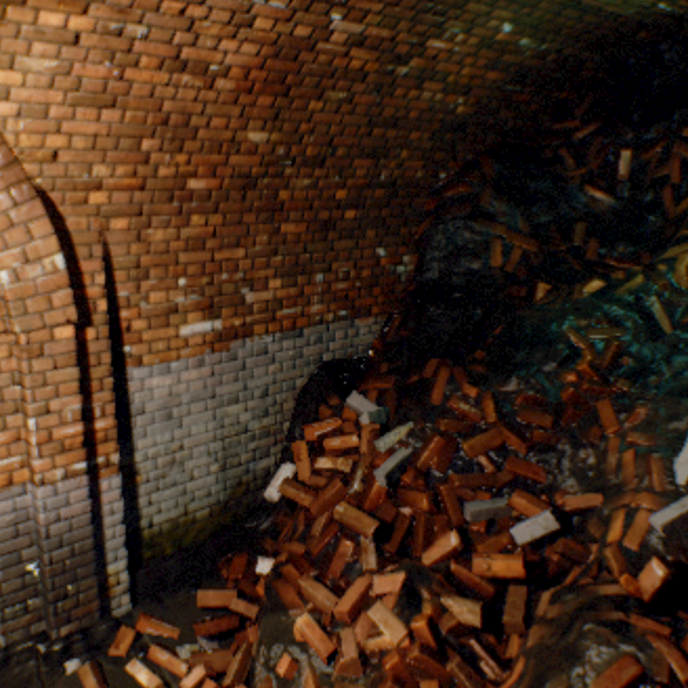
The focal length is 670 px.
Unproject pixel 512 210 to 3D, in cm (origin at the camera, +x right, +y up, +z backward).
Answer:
(157, 126, -653)

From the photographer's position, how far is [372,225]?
20.3 feet

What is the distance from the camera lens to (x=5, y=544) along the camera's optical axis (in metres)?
4.23

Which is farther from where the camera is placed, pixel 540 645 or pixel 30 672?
pixel 30 672

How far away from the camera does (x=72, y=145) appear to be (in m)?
3.94

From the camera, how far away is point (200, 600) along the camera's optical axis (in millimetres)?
5052

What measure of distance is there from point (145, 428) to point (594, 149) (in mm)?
4868

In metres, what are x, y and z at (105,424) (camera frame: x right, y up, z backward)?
(-1.68, -0.56, -4.56)

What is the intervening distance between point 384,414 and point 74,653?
2787mm

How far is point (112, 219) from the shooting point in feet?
14.4

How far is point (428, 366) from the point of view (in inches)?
209

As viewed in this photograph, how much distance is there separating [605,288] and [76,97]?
13.4 ft

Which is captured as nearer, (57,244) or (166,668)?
(57,244)

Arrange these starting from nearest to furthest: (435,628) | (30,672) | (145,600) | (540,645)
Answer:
(540,645) → (435,628) → (30,672) → (145,600)

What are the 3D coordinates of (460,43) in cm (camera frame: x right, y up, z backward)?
(85, 225, -512)

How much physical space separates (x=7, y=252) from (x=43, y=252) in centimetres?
21

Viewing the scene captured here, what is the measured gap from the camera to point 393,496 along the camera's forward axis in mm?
4869

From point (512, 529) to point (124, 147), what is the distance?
11.7 feet

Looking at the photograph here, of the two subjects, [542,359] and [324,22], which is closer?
[324,22]

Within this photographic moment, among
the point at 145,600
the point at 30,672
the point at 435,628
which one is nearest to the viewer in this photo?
the point at 435,628

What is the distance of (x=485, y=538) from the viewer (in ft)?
15.6

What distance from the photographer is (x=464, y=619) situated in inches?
165

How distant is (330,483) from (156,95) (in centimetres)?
291
